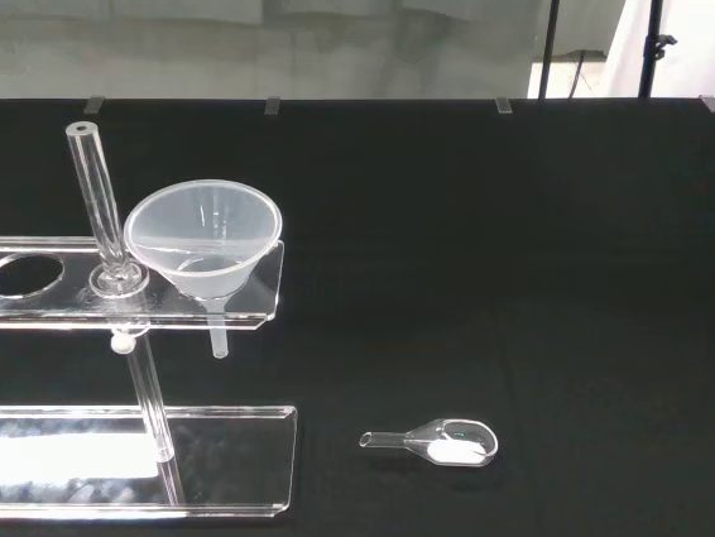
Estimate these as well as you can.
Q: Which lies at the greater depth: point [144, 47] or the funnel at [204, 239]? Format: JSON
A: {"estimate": "point [144, 47]"}
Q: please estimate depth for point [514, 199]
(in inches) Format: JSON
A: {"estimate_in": 34.5}
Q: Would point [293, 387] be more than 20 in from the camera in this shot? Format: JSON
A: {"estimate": true}
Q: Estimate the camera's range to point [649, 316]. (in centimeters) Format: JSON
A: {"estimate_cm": 72.7}
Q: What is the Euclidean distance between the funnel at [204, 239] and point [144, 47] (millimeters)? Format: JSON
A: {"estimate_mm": 747}
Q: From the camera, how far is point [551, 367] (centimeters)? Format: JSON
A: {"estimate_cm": 67.5}
